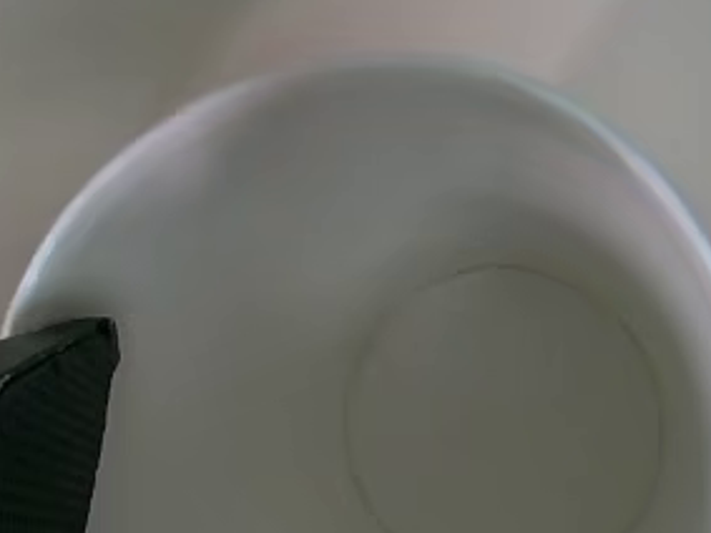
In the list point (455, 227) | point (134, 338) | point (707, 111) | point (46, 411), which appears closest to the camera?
point (46, 411)

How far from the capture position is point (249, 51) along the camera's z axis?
0.194 meters

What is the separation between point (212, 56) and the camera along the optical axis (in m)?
0.196

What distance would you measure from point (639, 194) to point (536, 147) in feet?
0.040

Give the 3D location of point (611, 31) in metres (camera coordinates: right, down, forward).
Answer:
(0.045, -0.041, 0.175)

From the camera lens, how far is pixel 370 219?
122mm

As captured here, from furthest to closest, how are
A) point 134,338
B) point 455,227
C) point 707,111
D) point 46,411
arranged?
point 707,111 → point 455,227 → point 134,338 → point 46,411

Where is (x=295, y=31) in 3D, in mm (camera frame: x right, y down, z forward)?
(-12, -45, 191)

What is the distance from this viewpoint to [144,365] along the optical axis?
0.108 meters

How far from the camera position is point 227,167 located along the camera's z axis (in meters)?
0.101

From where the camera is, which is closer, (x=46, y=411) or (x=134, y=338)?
(x=46, y=411)

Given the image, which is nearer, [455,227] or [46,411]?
[46,411]

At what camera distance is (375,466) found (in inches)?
6.23

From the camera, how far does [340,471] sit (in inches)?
6.11

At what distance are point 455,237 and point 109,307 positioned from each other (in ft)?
0.173

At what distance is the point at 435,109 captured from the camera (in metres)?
0.097

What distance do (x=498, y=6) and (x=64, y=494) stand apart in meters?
0.126

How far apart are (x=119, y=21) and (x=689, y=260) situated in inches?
5.69

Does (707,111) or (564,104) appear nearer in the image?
(564,104)

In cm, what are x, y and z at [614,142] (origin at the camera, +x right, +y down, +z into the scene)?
(2.3, -1.1, 8.9)

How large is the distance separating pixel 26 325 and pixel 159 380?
0.017 meters

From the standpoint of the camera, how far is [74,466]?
9.0cm
